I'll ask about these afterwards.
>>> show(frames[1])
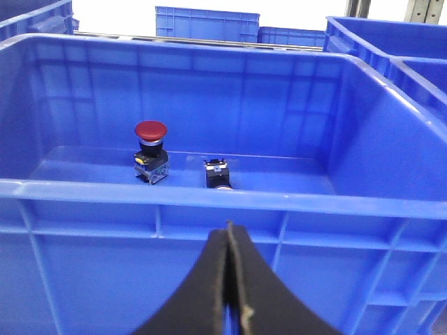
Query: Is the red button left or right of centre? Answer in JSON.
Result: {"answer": "left"}
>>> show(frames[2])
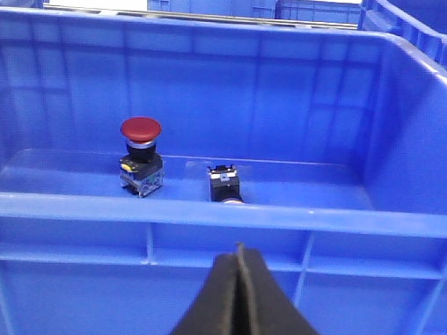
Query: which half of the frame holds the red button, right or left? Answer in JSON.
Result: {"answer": "left"}
